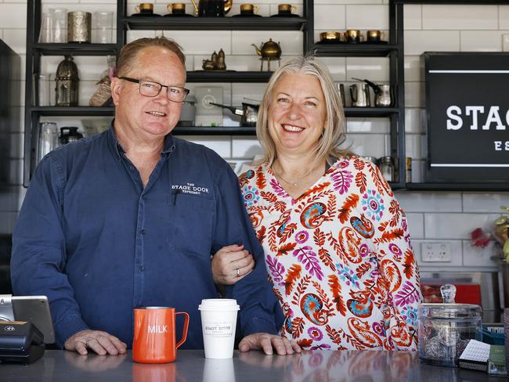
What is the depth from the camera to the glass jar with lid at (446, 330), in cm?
163.3
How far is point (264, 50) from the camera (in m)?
4.242
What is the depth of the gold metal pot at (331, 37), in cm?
423.4
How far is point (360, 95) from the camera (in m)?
4.230
